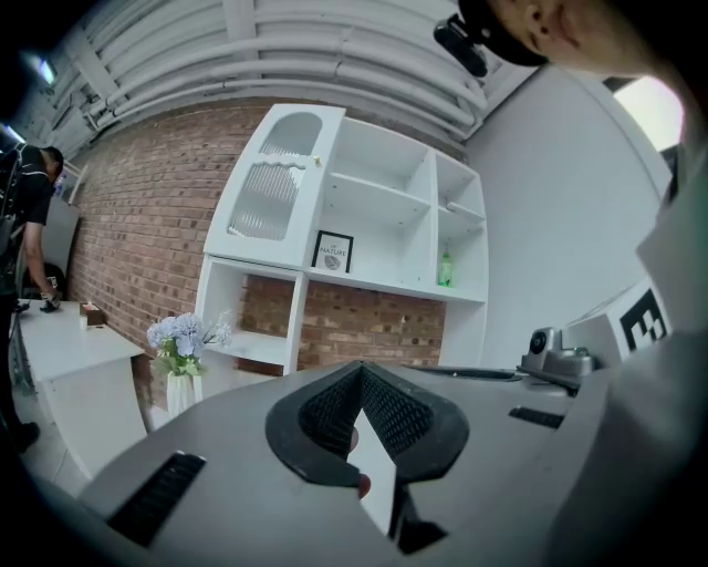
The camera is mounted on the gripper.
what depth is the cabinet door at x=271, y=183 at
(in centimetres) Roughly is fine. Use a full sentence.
The camera is separated from the cabinet door at x=271, y=183 by 42 cm.
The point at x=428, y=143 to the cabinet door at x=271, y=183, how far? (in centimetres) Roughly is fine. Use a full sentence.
The Euclidean distance from the point at x=428, y=143 to the cabinet door at x=271, y=183 measures 123 cm.
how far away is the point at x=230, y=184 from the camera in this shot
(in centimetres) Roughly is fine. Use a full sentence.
Looking through the camera, the point at x=230, y=184 is about 39 cm away.
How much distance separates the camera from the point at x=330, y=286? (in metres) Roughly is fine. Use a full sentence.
Measured from the camera, the point at x=330, y=286 is 0.74 m away.
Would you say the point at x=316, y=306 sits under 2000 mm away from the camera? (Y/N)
Y.
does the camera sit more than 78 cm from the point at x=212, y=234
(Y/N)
N.
